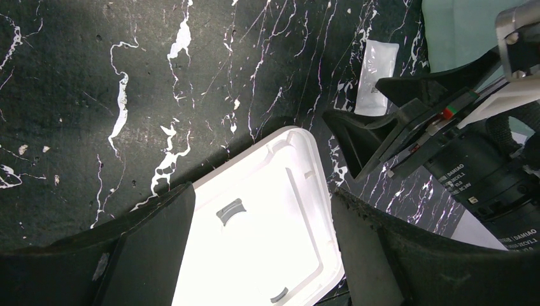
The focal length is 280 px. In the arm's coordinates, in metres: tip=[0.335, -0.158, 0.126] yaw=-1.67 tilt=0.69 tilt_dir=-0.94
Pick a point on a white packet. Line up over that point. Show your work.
White packet: pixel (381, 51)
Spot straight below the gripper: (194, 130)
Offset right in the image ≈ 0.221 m
Offset up in the image ≈ 0.056 m
Image right, in the arm's axes = (cos(yaw), sin(yaw)) = (cos(-1.67), sin(-1.67)) = (-0.099, -0.995)
Image up, in the arm's axes = (-sin(yaw), cos(yaw)) = (0.995, -0.099)
Move = offset right × image right + offset up × image up = 0.221 × (-0.099, -0.995) + 0.056 × (0.995, -0.099) = (0.034, -0.225) m
New position = tip + move = (0.335, -0.158) + (0.034, -0.225) = (0.369, -0.383) m
Length of the move = √(0.034² + (-0.225)²) = 0.228 m
Already lined up (within 0.02 m)? 0.228 ≥ 0.02, so no
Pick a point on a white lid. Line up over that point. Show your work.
White lid: pixel (263, 259)
Spot straight below the gripper: (194, 130)
Offset right in the image ≈ 0.065 m
Offset up in the image ≈ -0.178 m
Image right, in the arm's axes = (cos(yaw), sin(yaw)) = (cos(-1.67), sin(-1.67)) = (-0.099, -0.995)
Image up, in the arm's axes = (-sin(yaw), cos(yaw)) = (0.995, -0.099)
Move = offset right × image right + offset up × image up = 0.065 × (-0.099, -0.995) + (-0.178) × (0.995, -0.099) = (-0.184, -0.047) m
New position = tip + move = (0.335, -0.158) + (-0.184, -0.047) = (0.151, -0.205) m
Length of the move = √((-0.184)² + (-0.047)²) = 0.190 m
Already lined up (within 0.02 m)? 0.190 ≥ 0.02, so no
